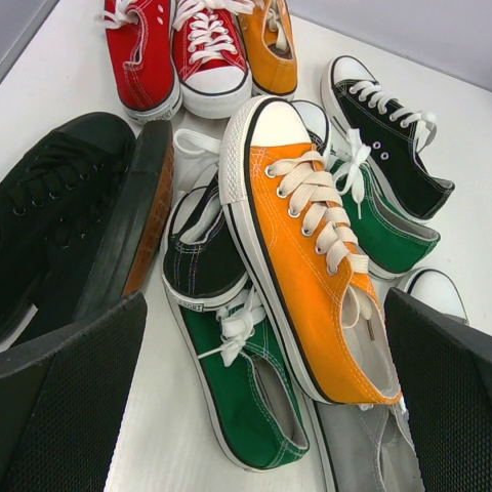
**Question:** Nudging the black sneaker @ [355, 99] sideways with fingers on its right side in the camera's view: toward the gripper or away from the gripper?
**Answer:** Toward the gripper.

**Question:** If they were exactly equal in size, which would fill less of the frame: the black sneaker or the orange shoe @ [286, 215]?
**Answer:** The black sneaker.

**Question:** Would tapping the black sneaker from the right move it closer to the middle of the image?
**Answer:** Yes.

